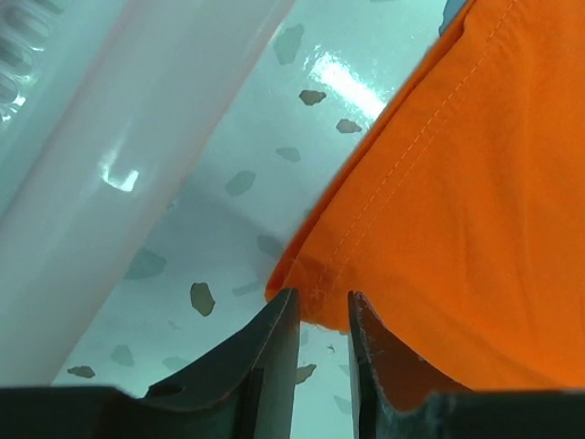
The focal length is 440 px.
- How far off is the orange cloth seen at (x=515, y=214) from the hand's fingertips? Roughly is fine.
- About 0.09 meters
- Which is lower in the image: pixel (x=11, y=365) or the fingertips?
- Pixel (x=11, y=365)
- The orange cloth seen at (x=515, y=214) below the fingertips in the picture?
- No
